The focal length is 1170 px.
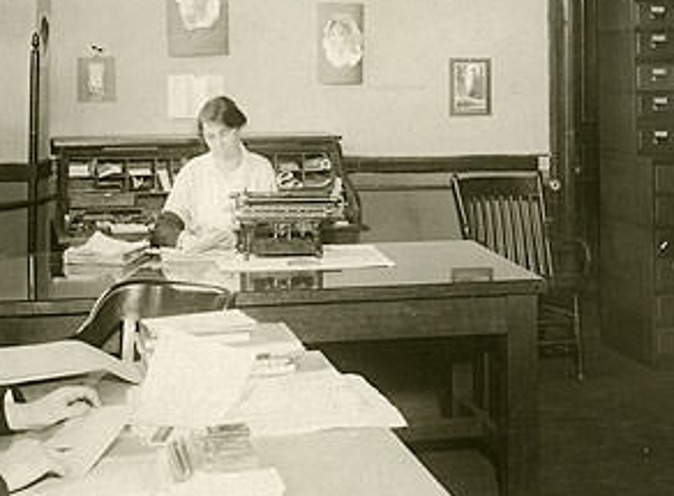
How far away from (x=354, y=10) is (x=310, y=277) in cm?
254

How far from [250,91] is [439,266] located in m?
2.17

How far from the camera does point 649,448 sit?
169 inches

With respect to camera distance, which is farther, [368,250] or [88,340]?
[368,250]

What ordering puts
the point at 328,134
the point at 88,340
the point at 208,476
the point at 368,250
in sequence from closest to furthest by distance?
the point at 208,476
the point at 88,340
the point at 368,250
the point at 328,134

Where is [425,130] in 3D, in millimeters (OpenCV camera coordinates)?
(437, -581, 5709)

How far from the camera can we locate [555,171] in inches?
233

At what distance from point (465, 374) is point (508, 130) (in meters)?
1.85

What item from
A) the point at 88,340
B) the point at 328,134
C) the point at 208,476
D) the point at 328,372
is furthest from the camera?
the point at 328,134

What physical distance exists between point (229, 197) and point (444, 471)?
1.22 m

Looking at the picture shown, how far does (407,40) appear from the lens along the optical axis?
5.66m

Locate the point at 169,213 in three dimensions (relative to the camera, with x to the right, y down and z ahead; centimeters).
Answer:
(-58, -12, 402)

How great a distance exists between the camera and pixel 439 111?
5720 millimetres

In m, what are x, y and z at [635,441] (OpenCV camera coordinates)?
(1.11, 0.71, 4.37)

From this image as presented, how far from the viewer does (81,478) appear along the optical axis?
167cm

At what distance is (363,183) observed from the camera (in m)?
5.63

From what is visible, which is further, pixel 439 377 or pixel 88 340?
pixel 439 377

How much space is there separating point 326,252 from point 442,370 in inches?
23.9

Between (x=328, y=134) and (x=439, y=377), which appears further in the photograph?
(x=328, y=134)

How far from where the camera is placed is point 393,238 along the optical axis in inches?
224

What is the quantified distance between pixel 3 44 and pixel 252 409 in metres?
3.41

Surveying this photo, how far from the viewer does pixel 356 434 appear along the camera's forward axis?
6.18ft

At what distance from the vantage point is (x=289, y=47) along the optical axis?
5530mm
